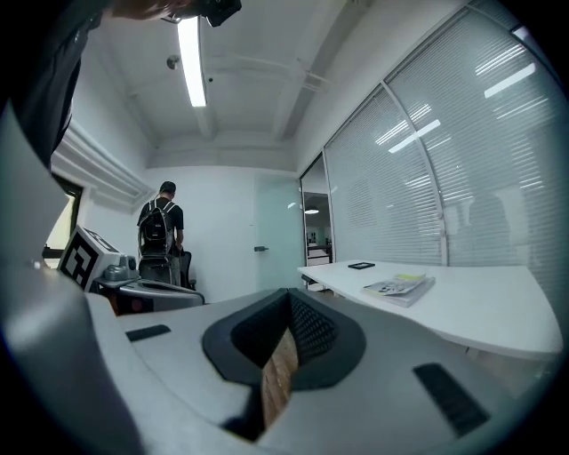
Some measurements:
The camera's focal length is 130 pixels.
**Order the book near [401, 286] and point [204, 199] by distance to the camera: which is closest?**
The book near [401, 286]

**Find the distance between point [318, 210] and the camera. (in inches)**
101.0 inches

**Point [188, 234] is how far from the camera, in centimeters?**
176.3 centimeters

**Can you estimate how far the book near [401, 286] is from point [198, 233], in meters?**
2.259 meters

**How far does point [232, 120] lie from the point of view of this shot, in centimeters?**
201.2 centimeters

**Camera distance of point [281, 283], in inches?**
80.3 inches

